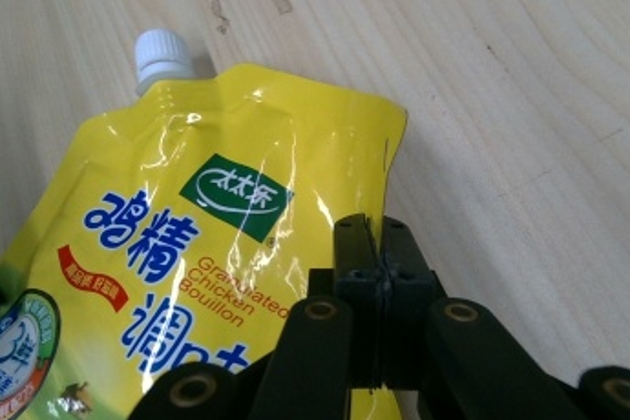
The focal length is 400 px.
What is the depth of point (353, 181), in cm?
10.2
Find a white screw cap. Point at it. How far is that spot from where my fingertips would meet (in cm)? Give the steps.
Where the fingertips would meet: pixel (359, 247), depth ≈ 11.2 cm
White screw cap: pixel (163, 53), depth ≈ 14.0 cm
Ahead = object depth - fingertip depth = 14.0 - 11.2 = 2.8 cm
Right of the fingertips ≈ -6.7 cm
Down from the fingertips ≈ -6.7 cm
Total distance = √(ahead² + right² + down²) = √(2.8² + (-6.7)² + (-6.7)²) = 9.9 cm
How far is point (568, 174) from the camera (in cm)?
12.3
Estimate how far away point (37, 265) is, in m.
0.134
